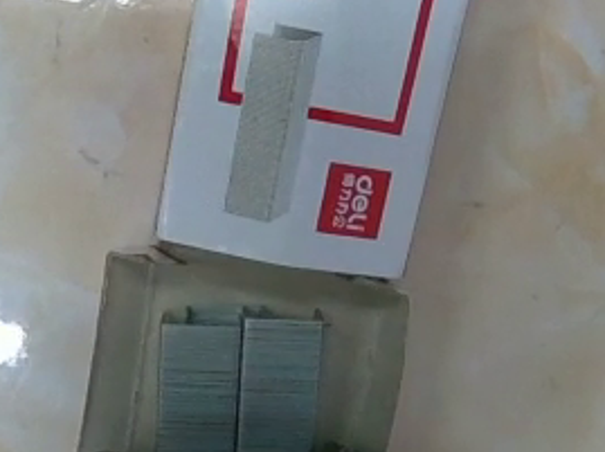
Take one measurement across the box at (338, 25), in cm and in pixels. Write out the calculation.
Actual span ~ 3.5 cm
Opposite edges: (196, 2), (456, 44)
Apparent span = sqrt((456 - 196)**2 + (44 - 2)**2) = 263 px
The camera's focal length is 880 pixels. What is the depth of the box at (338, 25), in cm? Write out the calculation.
Distance from the camera = focal length * actual span / apparent span = 880 * 3.5 / 263 = 11.7 cm
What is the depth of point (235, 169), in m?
0.122
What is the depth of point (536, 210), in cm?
14.4
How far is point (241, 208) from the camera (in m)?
0.124
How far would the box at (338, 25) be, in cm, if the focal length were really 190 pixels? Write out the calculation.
Distance from the camera = focal length * actual span / apparent span = 190 * 3.5 / 263 = 2.5 cm
